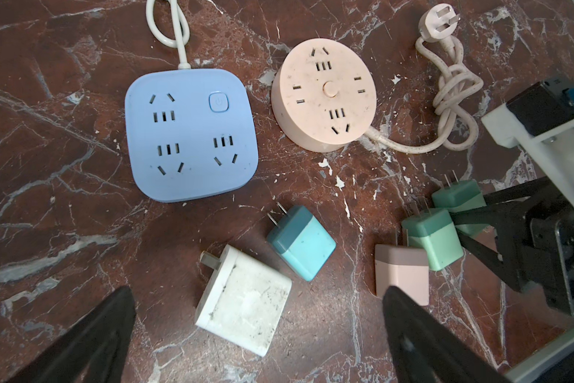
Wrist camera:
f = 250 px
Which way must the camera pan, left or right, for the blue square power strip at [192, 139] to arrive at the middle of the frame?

left

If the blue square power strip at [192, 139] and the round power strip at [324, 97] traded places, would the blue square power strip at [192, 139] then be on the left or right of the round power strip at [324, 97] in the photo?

right

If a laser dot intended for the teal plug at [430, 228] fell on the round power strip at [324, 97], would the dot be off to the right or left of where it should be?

left

